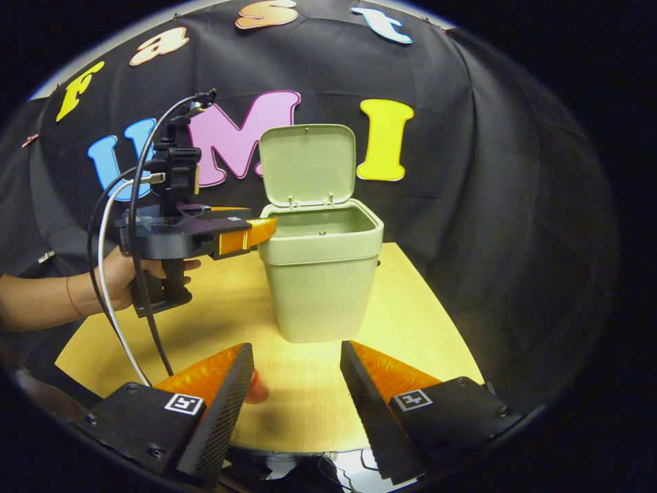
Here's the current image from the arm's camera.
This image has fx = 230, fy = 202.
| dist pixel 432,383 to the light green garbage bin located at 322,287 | 27.6 centimeters. |
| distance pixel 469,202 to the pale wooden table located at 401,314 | 49.7 centimeters. |
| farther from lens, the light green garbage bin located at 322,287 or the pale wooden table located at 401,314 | The pale wooden table. |
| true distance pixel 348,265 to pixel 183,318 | 47.1 centimeters. |
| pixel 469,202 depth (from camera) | 64.1 centimeters. |
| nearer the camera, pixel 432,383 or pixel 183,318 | Pixel 432,383. |
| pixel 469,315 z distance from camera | 63.6 centimeters. |
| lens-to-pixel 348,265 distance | 34.0 centimeters. |
